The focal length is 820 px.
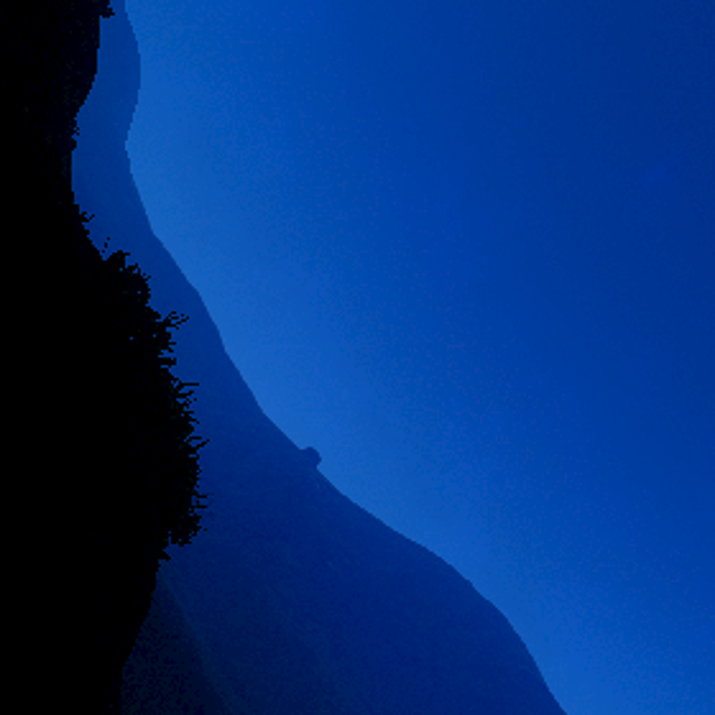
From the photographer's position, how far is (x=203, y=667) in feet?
166

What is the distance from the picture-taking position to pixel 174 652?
39.6m

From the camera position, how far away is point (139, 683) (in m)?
35.5

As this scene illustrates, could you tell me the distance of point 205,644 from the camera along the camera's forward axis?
6276 centimetres

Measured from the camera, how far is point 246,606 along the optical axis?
71.5 metres

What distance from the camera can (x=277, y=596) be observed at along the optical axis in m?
79.6

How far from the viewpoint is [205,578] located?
7343 centimetres

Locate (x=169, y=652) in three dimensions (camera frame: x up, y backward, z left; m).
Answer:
(-14.05, -39.21, 8.78)

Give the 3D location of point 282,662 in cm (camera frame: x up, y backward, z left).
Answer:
(-2583, -6825, 638)

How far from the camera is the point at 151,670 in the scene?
121 ft

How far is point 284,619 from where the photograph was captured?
75920mm
